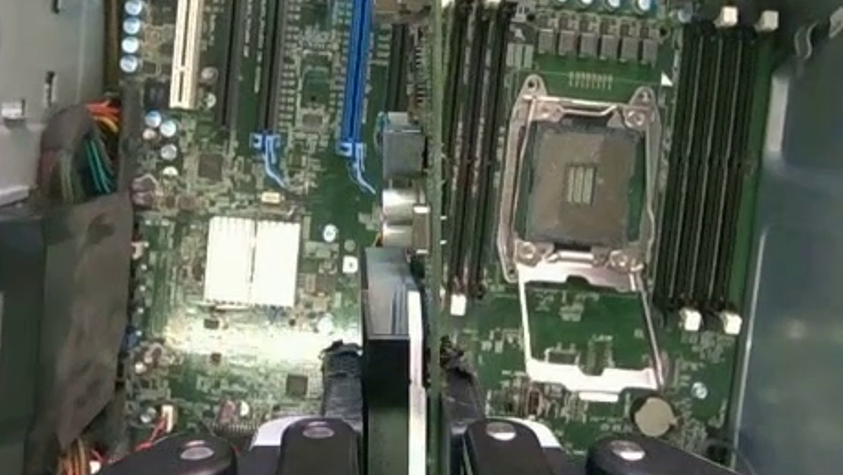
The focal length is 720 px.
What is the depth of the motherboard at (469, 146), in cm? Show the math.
Physical span ≈ 30.9 cm
Edges: (133, 137), (758, 155)
Apparent span = √((758 - 133)² + (155 - 137)²) = 625 px
Distance from the camera = focal length · physical span / apparent span = 720 · 30.9 / 625 = 35.6 cm
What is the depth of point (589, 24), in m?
0.35
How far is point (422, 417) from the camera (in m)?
0.13
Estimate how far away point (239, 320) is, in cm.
35.8
